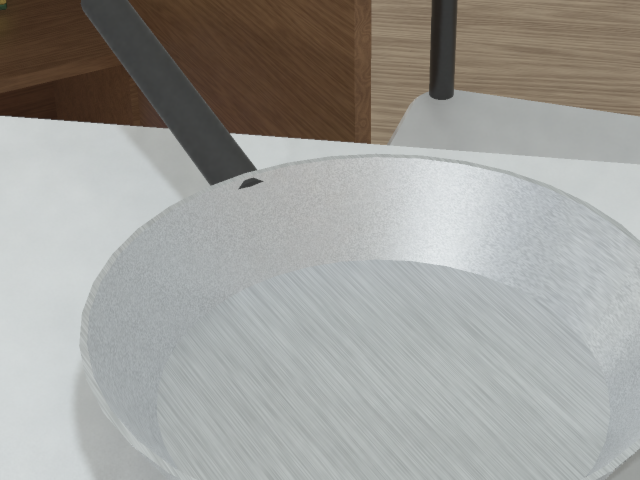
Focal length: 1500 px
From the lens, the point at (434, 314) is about 0.659 m away.
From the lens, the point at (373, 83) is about 2.653 m away.
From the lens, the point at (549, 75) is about 2.668 m away.
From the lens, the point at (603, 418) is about 0.601 m away.
